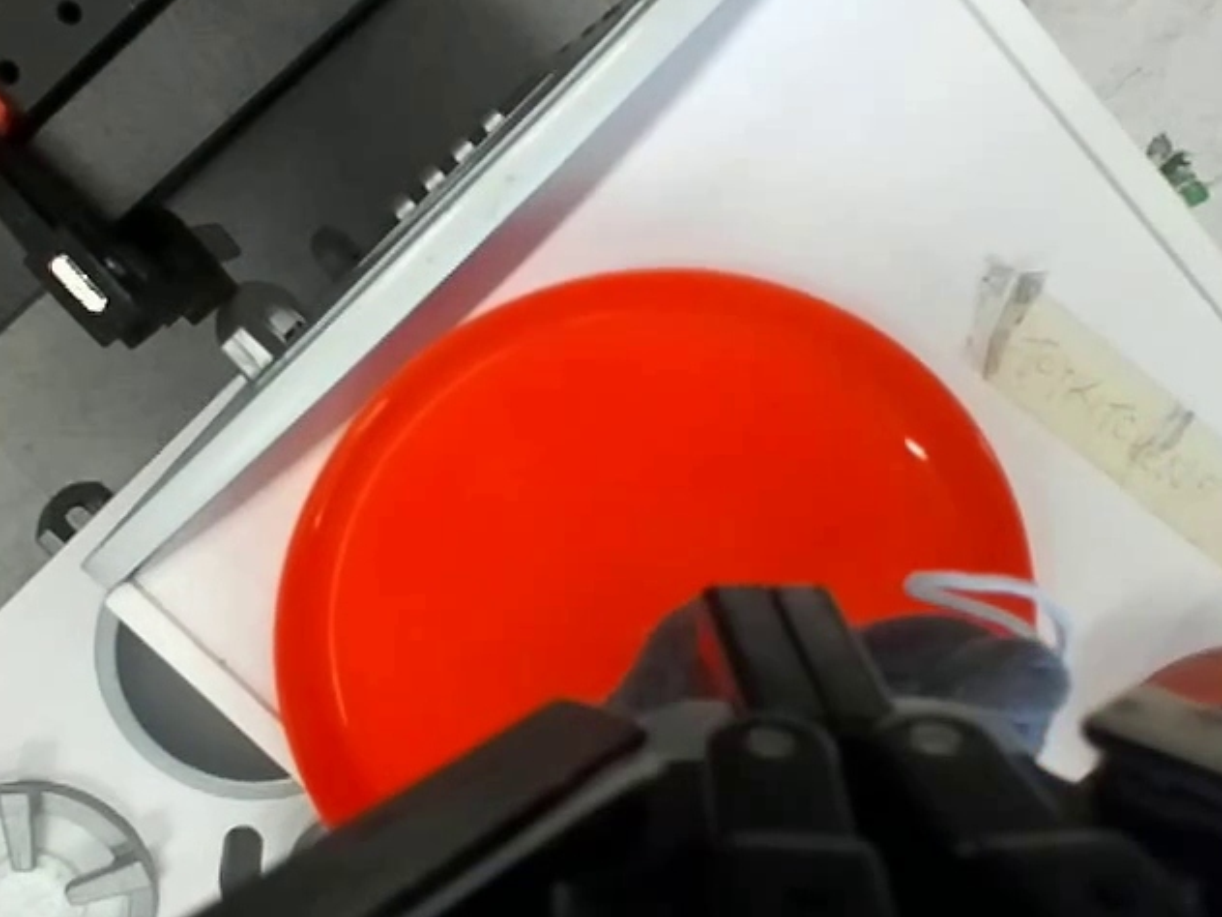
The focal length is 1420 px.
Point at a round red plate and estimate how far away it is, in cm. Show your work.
Pixel: (666, 438)
Edge pixels: (278, 615), (937, 380)
Apparent size = √((937 - 278)² + (615 - 380)²) = 700 px
Actual size ≈ 16.5 cm
Distance from the camera = focal length · actual size / apparent size = 1420 · 16.5 / 700 = 33.5 cm
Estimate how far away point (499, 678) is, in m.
0.359
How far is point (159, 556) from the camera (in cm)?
35.0
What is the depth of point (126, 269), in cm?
41.5
